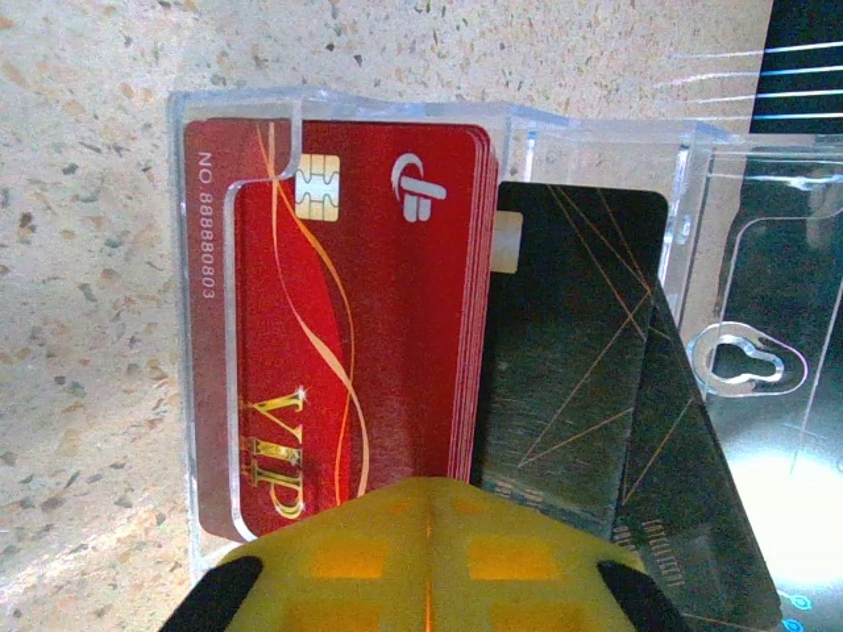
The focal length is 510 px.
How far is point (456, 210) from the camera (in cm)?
8.1
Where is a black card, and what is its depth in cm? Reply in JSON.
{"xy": [569, 316], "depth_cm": 9.2}
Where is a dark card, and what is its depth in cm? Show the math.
Position in the image: (682, 520)
Opposite edges: (619, 493), (722, 454)
Size in pixels = √((722 − 619)² + (493 − 454)²) = 110 px
Physical size ≈ 2.0 cm
Depth = focal length × physical size / size in pixels = 510 × 2.0 / 110 = 9.3 cm
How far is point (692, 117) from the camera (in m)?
0.321
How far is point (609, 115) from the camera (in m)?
0.231
